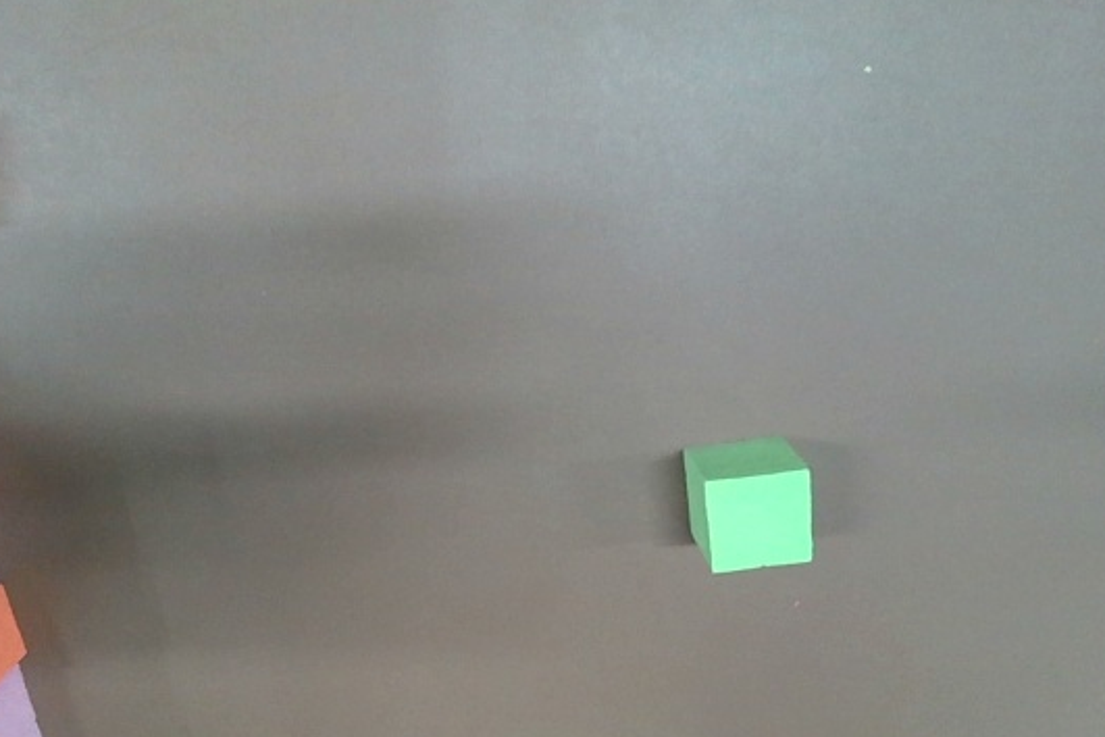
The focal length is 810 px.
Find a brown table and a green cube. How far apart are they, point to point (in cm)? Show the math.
Brown table: at (463, 286), depth ≈ 47.8 cm
Green cube: at (748, 504), depth ≈ 45.8 cm
Offset in the image plane ≈ 20.8 cm
Depth offset = 47.8 - 45.8 = 2.0 cm
Total distance = sqrt(offset in the image plane^2 + depth offset^2) = sqrt(20.8^2 + 2.0^2) = 20.9 cm
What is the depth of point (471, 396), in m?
0.50
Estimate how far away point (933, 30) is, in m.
0.42
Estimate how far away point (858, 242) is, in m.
0.46
